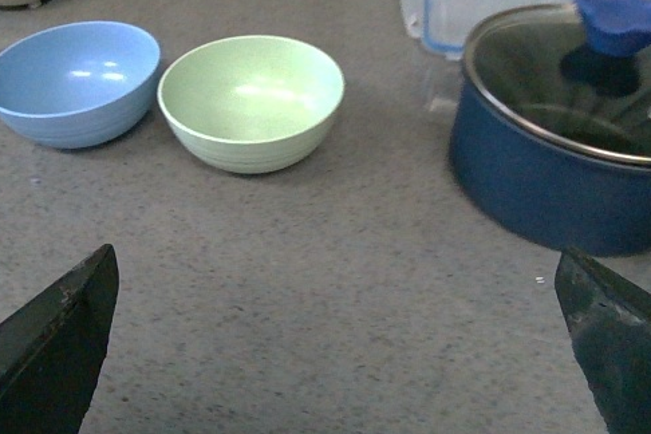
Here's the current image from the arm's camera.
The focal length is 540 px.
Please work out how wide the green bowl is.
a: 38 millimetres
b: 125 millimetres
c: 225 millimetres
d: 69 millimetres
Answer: b
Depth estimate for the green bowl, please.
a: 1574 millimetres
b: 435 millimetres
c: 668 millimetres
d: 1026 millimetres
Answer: b
